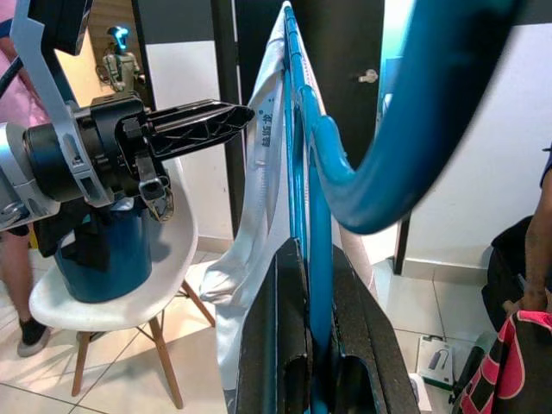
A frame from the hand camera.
**I want to know how far the surface at column 99, row 247 is from the camera. [inches]**
approximately 32.6 inches

**Not the pixel distance, the real one: how far is the surface at column 99, row 247 from the surface at column 315, row 153? [inches]**
approximately 34.6 inches

**Estimate the extra distance from the camera to the surface at column 126, row 356 compared with the surface at column 315, row 153. [inches]**
approximately 42.3 inches

**Who's closer to the camera, the surface at column 543, row 204 or the surface at column 42, row 362?**
the surface at column 543, row 204

**i need the depth for the surface at column 106, row 284
[inches]**
approximately 34.1 inches

